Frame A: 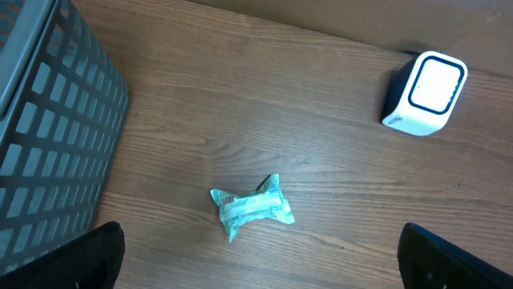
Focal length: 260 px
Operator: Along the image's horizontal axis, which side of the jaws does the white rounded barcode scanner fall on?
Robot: right
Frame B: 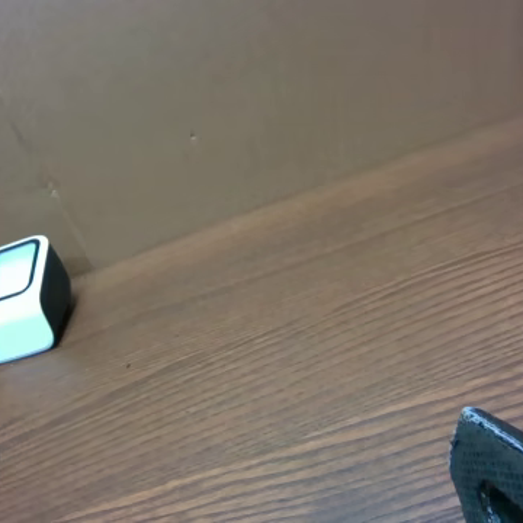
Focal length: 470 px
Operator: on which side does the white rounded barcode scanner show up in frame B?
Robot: left
